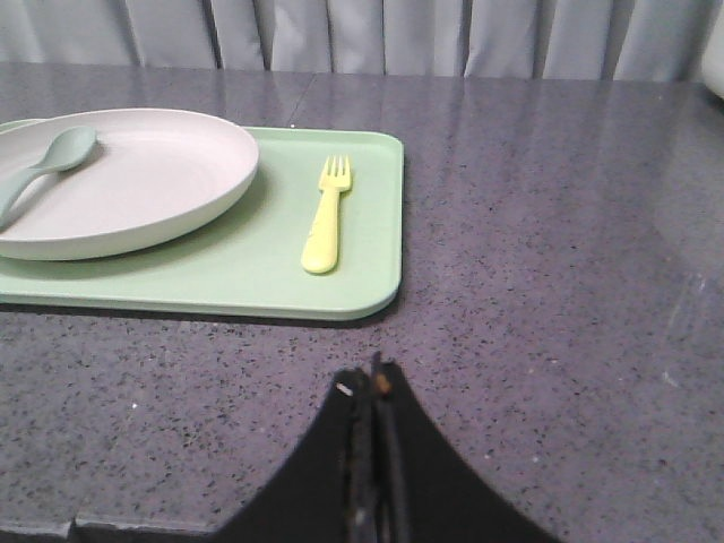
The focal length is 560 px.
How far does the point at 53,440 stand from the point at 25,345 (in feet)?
0.244

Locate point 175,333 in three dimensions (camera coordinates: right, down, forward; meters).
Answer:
(-0.098, 0.040, 0.301)

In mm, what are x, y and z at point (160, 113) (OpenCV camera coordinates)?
(-178, -130, 505)

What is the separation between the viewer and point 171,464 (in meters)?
0.232

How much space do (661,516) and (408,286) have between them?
0.559ft

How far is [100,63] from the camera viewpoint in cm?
75.8

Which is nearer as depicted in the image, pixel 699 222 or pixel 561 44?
pixel 699 222

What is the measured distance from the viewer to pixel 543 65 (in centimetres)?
71.2

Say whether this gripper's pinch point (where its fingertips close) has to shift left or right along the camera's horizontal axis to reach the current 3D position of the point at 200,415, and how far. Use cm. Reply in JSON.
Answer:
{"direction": "left", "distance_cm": 7.4}

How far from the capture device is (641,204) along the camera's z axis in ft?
1.407

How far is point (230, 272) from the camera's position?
0.347 m

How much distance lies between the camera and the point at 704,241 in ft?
1.255

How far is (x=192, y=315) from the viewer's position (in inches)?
12.36

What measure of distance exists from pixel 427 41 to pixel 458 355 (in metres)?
0.527

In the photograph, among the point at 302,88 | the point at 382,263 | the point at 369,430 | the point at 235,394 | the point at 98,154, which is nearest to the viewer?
the point at 369,430

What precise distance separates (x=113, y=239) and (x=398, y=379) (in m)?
0.271

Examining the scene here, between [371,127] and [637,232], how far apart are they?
0.913ft

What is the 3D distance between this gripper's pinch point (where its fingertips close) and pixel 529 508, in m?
0.134

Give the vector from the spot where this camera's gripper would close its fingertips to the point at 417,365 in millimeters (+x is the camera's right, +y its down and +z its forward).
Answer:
(27, 22, 164)

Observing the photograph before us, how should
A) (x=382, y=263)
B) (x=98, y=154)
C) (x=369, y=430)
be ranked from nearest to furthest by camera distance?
(x=369, y=430) < (x=382, y=263) < (x=98, y=154)

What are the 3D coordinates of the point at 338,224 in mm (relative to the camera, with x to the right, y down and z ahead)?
(-14, -24, 393)

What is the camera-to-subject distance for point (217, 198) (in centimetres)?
36.3

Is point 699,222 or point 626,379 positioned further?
point 699,222

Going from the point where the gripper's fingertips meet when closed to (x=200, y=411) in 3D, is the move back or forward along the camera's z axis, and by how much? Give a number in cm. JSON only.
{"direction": "forward", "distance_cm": 13.9}

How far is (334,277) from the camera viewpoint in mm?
341

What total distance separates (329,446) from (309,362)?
7.97 inches

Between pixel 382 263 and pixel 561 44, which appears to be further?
pixel 561 44
